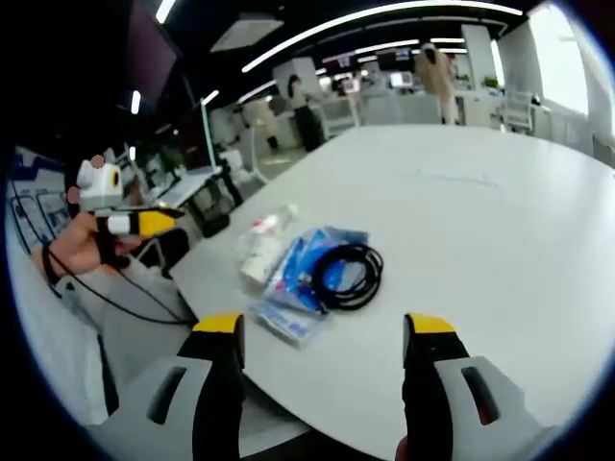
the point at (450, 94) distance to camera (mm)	1763
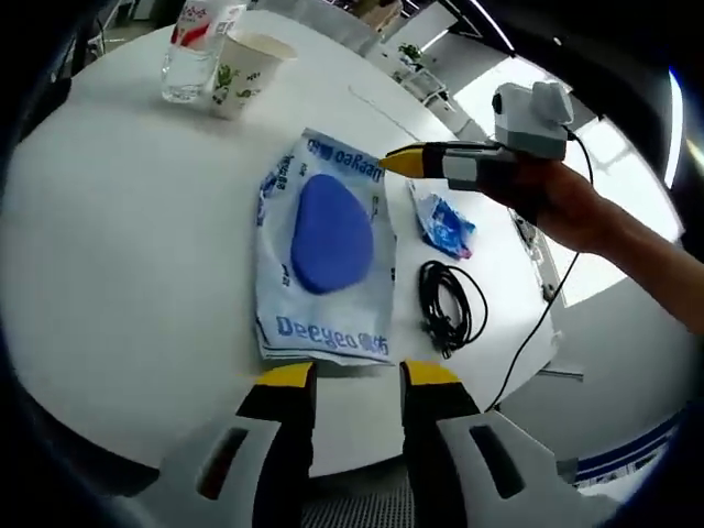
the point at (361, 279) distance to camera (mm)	186
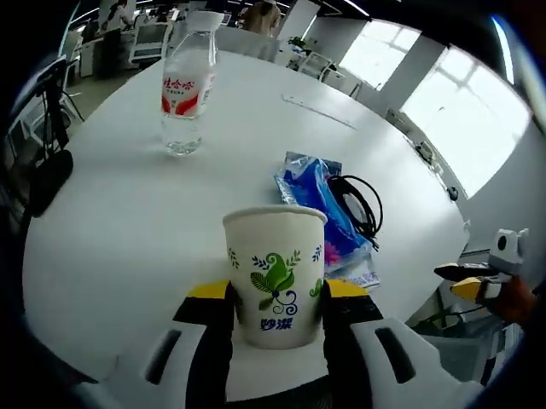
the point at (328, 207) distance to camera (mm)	200
